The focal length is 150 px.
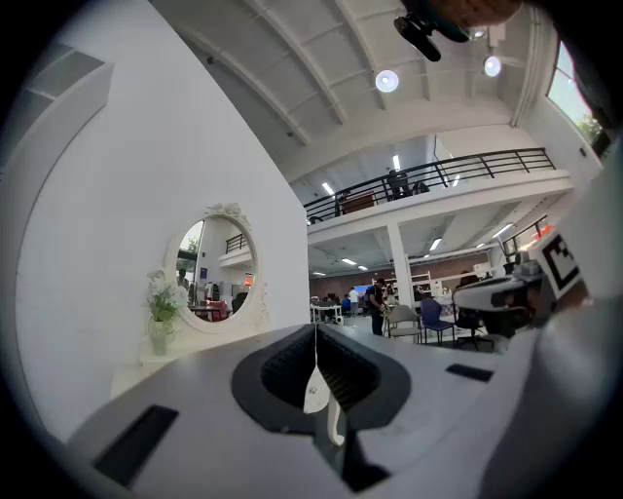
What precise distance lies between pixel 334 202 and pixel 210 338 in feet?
12.901

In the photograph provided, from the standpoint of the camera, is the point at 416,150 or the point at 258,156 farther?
the point at 416,150

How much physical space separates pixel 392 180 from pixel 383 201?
596 mm

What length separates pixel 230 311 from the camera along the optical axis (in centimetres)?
70.4

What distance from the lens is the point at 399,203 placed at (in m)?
2.700

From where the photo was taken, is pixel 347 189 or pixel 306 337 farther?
pixel 347 189

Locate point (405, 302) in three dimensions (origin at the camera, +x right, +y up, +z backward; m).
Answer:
(1.676, -0.963, -2.328)

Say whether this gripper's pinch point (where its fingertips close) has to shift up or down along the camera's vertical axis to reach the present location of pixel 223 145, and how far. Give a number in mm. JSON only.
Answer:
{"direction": "up", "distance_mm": 755}

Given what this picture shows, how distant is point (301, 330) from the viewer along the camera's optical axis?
3.64 inches

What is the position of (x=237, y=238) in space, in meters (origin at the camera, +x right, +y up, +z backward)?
(-0.475, 0.072, -0.848)

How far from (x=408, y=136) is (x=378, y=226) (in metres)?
2.990

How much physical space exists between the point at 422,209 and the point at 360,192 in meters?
1.574

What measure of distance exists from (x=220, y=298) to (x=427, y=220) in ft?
11.677

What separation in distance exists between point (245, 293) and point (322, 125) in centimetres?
531.1

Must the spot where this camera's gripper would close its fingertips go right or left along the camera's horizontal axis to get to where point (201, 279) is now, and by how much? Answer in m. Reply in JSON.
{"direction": "left", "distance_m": 0.562}

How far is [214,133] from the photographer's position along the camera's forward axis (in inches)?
27.62

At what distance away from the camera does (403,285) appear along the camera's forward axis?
2.427 meters

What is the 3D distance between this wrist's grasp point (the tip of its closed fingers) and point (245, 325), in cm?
83.1

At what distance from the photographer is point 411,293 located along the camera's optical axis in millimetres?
2349

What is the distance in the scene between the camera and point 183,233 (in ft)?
1.770

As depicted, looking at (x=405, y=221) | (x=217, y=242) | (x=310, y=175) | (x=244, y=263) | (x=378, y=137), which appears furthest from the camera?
(x=310, y=175)

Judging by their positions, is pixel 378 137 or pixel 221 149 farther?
pixel 378 137

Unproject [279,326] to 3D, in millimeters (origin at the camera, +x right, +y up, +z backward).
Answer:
(-246, -559, -988)

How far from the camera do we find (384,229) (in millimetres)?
3016

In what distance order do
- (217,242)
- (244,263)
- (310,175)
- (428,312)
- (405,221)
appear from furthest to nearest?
(310,175), (405,221), (428,312), (244,263), (217,242)

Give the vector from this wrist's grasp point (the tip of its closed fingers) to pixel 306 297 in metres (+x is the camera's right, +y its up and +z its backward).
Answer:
(-0.078, -0.408, -1.256)

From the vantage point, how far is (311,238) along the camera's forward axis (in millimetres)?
3846
